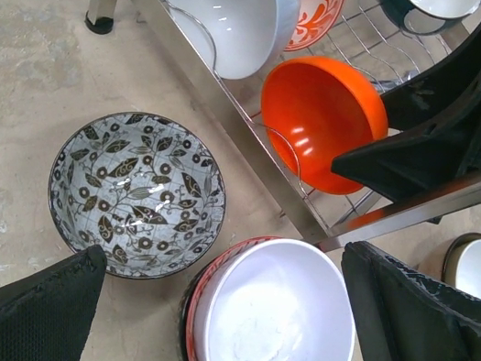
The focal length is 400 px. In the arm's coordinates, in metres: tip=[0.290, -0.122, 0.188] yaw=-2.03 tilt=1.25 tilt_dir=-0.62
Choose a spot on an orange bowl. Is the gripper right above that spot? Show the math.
Orange bowl: at (322, 104)
Spot straight below the gripper: (138, 296)
Error right in the image ~ 0.105 m
Error up in the image ~ 0.139 m
Image right, in the arm's axes = (cos(yaw), sin(yaw)) = (cos(-2.03), sin(-2.03)) = (-0.443, -0.896)
Image up, in the arm's axes = (-sin(yaw), cos(yaw)) = (0.896, -0.443)
Move = error right * image right + error up * image up = 0.105 * (-0.443, -0.896) + 0.139 * (0.896, -0.443) = (0.078, -0.156) m
New position = tip + move = (0.290, -0.122) + (0.078, -0.156) = (0.368, -0.278) m
Distance to move = sqrt(0.078**2 + (-0.156)**2) = 0.174 m
Lined up (within 0.02 m)? 0.174 >= 0.02, so no
